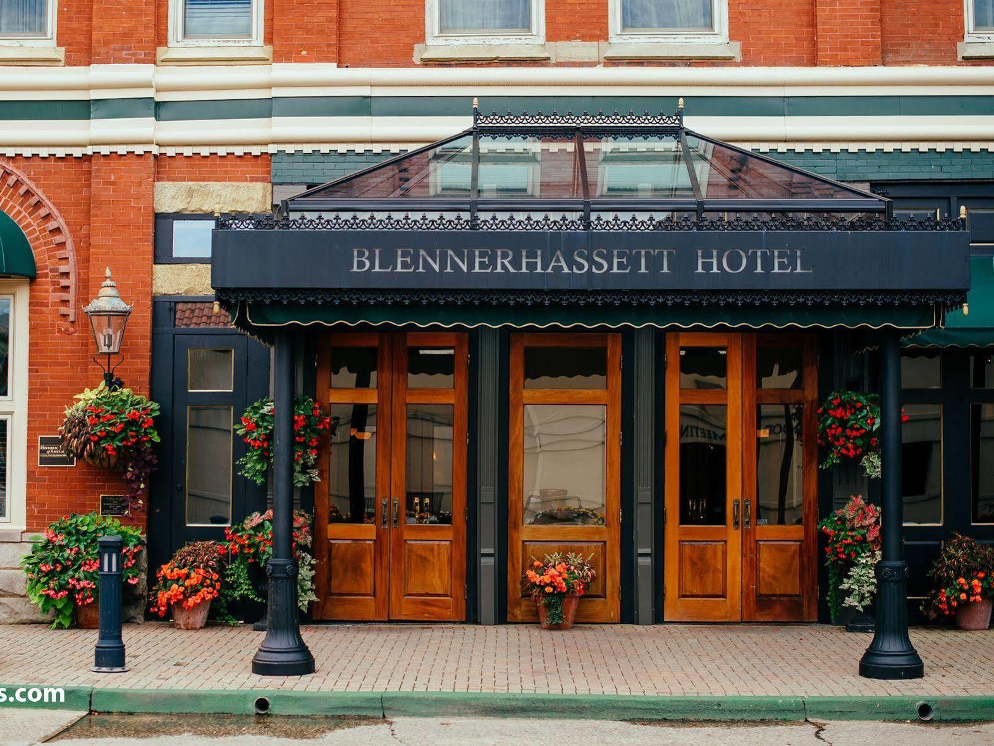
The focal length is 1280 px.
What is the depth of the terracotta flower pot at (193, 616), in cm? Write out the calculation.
Endpoints: (172, 614), (208, 614)
Actual span ≈ 34.3 cm
Span in pixels = 208 - 172 = 36 px
Depth = focal length × actual span / span in pixels = 1280 × 34.3 / 36 = 1219.6 cm
